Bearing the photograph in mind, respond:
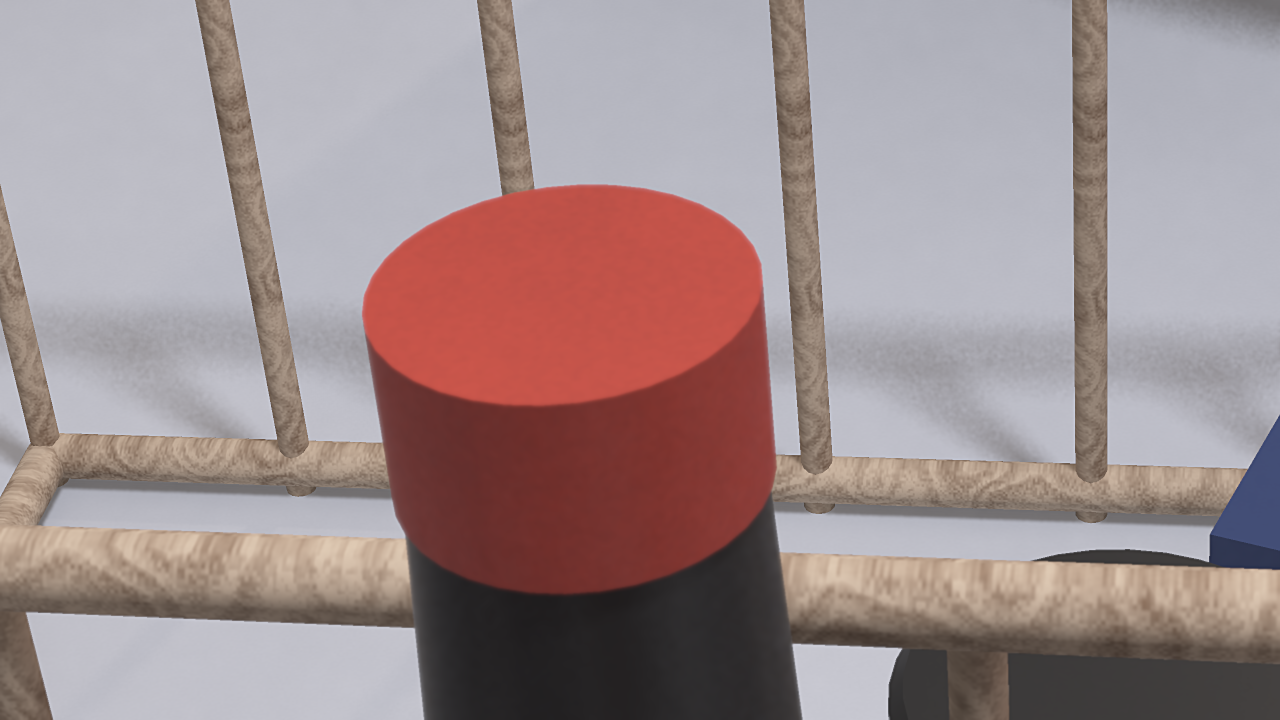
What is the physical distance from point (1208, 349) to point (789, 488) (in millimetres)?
98

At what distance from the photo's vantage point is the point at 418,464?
0.226 meters

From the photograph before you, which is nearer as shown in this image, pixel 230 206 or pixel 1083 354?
pixel 1083 354

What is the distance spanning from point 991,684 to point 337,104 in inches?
17.84

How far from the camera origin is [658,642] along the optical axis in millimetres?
231

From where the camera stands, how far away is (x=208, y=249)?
68.3 cm

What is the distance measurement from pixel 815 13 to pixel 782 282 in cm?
12.0

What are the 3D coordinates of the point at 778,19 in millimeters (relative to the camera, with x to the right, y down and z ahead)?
(24, -58, 525)

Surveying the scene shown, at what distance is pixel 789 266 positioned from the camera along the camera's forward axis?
0.555 m

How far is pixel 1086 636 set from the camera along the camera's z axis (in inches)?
11.61

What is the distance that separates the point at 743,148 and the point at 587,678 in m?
0.475

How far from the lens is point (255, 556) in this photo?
0.310 m

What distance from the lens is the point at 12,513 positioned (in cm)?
59.0

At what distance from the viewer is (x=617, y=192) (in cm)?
24.0

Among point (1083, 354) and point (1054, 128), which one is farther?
point (1054, 128)

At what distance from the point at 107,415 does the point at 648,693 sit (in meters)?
0.415

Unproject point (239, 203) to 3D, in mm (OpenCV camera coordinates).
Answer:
(-74, -29, 566)

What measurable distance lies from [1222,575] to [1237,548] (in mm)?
214

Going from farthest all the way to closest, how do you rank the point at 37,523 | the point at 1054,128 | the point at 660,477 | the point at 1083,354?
1. the point at 1054,128
2. the point at 37,523
3. the point at 1083,354
4. the point at 660,477

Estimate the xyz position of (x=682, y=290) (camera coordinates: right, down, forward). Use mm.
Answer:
(3, -5, 228)

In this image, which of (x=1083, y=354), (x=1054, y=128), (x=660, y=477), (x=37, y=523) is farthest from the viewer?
(x=1054, y=128)

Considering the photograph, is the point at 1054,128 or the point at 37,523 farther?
the point at 1054,128

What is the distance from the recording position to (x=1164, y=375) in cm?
61.2
